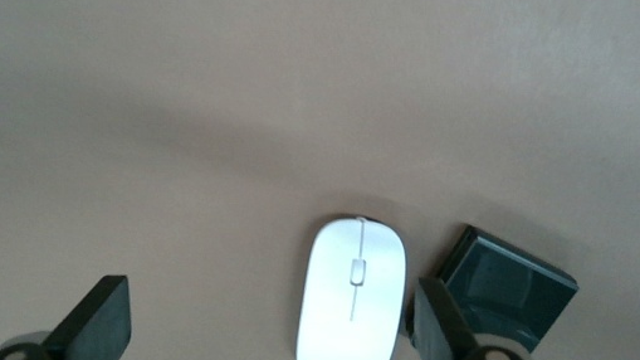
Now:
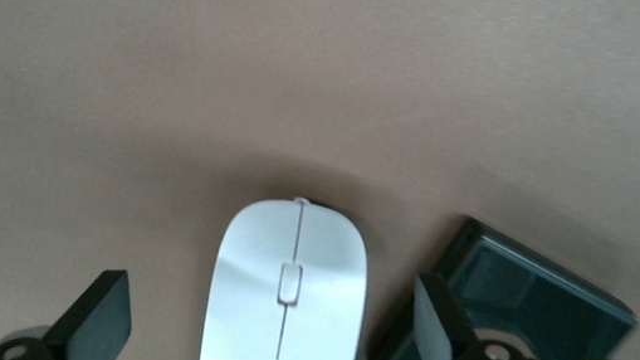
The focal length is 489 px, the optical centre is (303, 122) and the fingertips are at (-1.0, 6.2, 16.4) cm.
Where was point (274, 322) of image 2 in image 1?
[348, 296]
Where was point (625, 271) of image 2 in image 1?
[572, 256]
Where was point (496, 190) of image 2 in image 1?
[485, 207]
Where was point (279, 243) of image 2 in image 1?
[350, 246]
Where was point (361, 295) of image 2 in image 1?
[403, 278]
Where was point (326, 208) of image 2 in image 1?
[377, 223]
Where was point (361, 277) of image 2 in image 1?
[402, 266]
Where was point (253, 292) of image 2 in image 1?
[335, 277]
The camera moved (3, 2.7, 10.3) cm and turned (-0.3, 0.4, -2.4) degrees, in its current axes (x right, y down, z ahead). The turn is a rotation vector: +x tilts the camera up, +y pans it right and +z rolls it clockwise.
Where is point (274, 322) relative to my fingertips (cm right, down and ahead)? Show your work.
Match in image 1: (348, 296)
Lens distortion: small
Corrected for the turn = (348, 296) rotated by (0.3, -0.4, 2.4) degrees = (337, 295)
Shift in x = 337 - 274 = 63 px
Pixels from centre = 337 - 303 = 34 px
Depth = (focal length * move right - pixels from centre * move ahead) / shift = (489 * 3 - 34 * 10.3) / 63 = (1467 - 350.2) / 63 = 1116.8 / 63 = 17.7 cm
Right of the camera = (x - centre x) * depth / focal length = (274 - 303) * 17.7 / 489 = -1.0 cm
Down from the camera = (y - centre y) * depth / focal length = (322 - 122) * 17.7 / 489 = 7.2 cm
From the fingertips = (right, down, depth) - fingertips = (-1.0, 7.2, 17.7) - (-1.0, 6.2, 16.4) = (0.0, 1.0, 1.3) cm
Between the fingers? maybe
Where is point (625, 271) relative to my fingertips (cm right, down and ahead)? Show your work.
Match in image 1: (572, 256)
Lens distortion: small
Corrected for the turn = (572, 256) rotated by (0.3, -0.4, 2.4) degrees = (561, 264)
Shift in x = 561 - 625 = -64 px
Pixels from centre = 561 - 303 = 258 px
Depth = (focal length * move right - pixels from centre * move ahead) / shift = (489 * 3 - 258 * 10.3) / (-64) = (1467 - 2657.4) / (-64) = -1190.4 / (-64) = 18.6 cm
Right of the camera ~ 12.4 cm
Down from the camera ~ 5.7 cm
From the fingertips = (right, down, depth) - fingertips = (12.4, 5.7, 18.6) - (-1.0, 6.2, 16.4) = (13.4, -0.5, 2.2) cm
Between the fingers? no
